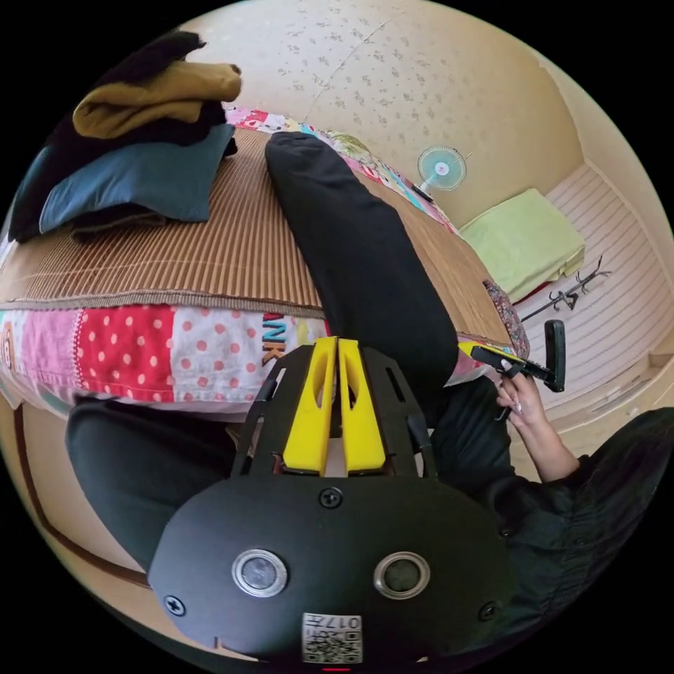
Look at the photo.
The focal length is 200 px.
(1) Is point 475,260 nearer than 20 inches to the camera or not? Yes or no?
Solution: No
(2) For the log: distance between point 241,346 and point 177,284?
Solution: 3.9 inches
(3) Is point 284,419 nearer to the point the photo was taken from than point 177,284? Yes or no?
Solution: Yes
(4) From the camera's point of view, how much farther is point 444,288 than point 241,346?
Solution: 14.0 inches
